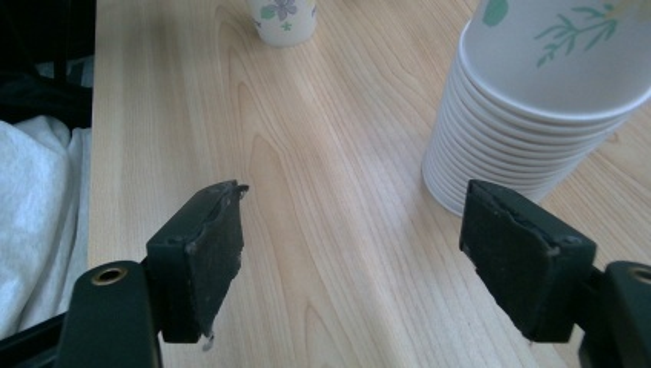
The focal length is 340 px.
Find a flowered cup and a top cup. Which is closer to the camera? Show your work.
Flowered cup: pixel (283, 17), depth: about 27.2 cm
Top cup: pixel (555, 55), depth: about 10.3 cm
Comparison: 10.3 < 27.2
Closer: top cup
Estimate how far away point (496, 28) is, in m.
0.112
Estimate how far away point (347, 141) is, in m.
0.236
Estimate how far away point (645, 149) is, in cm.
21.1
